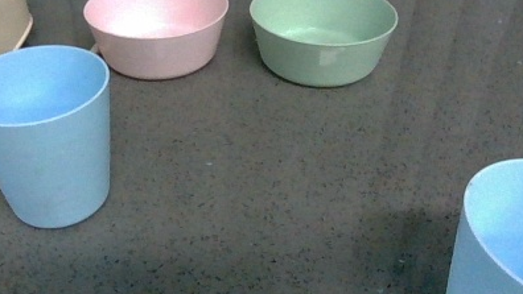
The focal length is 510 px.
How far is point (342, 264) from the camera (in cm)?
27.2
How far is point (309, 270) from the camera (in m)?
0.27
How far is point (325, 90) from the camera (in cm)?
40.5
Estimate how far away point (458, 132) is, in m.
0.37
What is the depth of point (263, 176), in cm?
32.7
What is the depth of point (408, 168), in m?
0.33
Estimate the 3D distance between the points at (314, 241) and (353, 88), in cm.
16.0
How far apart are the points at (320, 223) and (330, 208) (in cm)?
1.4
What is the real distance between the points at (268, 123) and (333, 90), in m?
0.07
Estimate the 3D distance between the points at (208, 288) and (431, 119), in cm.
21.6
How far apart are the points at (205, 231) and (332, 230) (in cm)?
7.2
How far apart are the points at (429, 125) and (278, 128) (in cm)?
11.0
